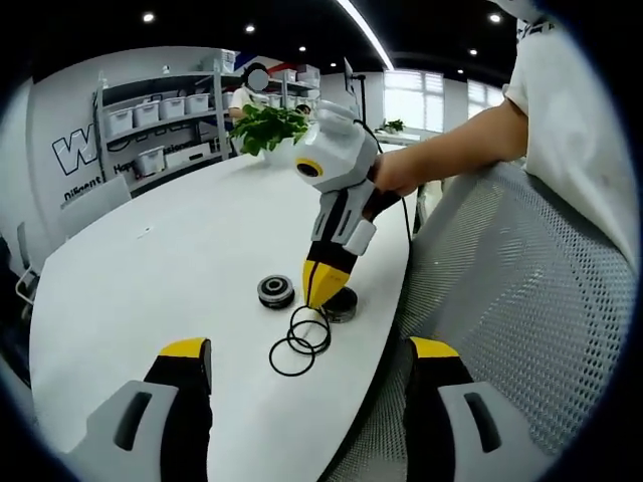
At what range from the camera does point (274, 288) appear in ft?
0.77

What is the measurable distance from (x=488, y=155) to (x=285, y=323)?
1.083 feet

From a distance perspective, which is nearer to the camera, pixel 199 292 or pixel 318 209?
pixel 199 292

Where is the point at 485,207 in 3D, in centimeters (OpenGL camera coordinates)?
(21.1, 4.6, -20.1)

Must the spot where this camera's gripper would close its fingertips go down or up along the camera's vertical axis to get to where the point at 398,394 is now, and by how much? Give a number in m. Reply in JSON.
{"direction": "down", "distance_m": 0.074}

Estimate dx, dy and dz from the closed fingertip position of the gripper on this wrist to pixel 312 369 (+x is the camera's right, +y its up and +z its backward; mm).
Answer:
(-7, -57, -57)

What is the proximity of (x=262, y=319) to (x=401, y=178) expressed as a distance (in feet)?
0.72

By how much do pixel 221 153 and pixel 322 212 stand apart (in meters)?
2.61

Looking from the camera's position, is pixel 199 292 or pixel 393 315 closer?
pixel 393 315

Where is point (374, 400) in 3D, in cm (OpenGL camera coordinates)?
(5.2, -14.3, -15.1)

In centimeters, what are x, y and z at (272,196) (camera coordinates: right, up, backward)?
(-12.0, 13.1, -55.9)

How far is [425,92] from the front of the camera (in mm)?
3918

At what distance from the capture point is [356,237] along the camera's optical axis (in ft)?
0.62

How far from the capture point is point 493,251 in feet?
0.52

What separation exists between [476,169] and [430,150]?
0.10 metres

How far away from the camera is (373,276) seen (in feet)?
0.91

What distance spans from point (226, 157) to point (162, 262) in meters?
2.48

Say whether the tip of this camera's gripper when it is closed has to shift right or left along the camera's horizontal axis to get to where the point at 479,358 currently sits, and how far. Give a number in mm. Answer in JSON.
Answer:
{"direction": "right", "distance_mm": 109}

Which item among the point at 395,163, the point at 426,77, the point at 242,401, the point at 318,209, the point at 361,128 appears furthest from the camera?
the point at 426,77

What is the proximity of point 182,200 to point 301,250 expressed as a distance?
1.774 ft

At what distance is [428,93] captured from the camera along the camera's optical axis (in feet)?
12.79

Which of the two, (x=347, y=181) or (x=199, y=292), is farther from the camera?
(x=199, y=292)

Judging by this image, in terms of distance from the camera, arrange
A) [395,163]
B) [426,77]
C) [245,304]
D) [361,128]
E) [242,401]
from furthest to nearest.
[426,77]
[245,304]
[395,163]
[361,128]
[242,401]

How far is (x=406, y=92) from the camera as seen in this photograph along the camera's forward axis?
4.15m

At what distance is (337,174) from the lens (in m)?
0.19

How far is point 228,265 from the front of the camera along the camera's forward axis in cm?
30.7

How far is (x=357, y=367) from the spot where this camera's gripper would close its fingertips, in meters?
0.09
